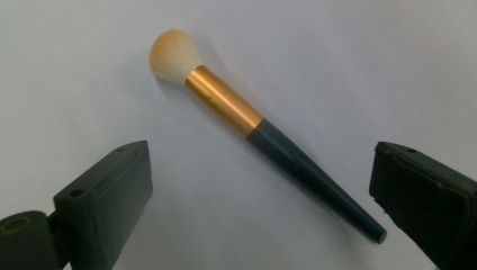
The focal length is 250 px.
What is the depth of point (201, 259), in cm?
14.7
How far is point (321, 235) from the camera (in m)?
0.14
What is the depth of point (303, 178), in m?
0.14
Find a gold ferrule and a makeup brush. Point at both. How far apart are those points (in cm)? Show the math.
Gold ferrule: pixel (206, 84), depth ≈ 13.4 cm
Makeup brush: pixel (176, 64), depth ≈ 13.2 cm
Difference in the image plane ≈ 1.9 cm
Depth difference = 13.4 - 13.2 = 0.2 cm
Distance = sqrt(difference in the image plane^2 + depth difference^2) = sqrt(1.9^2 + 0.2^2) = 1.9 cm
